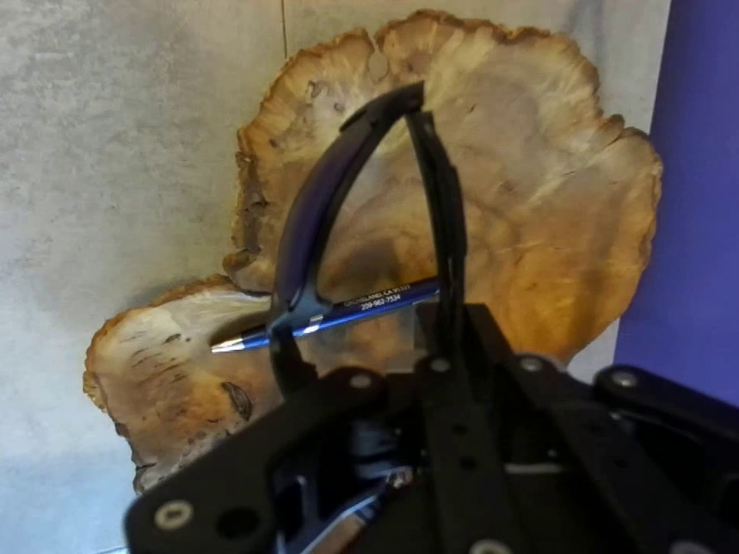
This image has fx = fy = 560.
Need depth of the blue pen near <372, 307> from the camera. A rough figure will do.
Around 0.30 metres.
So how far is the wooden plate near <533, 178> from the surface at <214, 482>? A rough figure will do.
Around 0.26 metres.
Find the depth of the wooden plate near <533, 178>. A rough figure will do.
Around 0.31 metres.
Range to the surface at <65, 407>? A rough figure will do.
Around 0.29 metres.
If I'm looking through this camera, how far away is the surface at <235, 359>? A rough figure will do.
Around 0.28 metres.
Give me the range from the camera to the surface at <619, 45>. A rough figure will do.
Around 0.32 metres.
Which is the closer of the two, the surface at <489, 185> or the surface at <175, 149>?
The surface at <175, 149>.
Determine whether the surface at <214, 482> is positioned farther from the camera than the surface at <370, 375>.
Nope.
